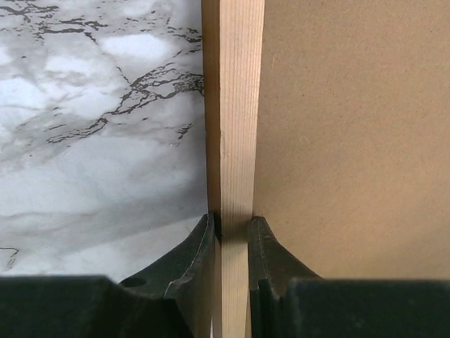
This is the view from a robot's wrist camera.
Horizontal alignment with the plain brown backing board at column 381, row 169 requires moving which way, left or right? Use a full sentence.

For alignment with the plain brown backing board at column 381, row 169, the direction of travel is right.

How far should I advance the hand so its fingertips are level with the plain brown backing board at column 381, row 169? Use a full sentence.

Measured along the approach axis, the fingertips are short of the plain brown backing board at column 381, row 169 by 0.035 m.

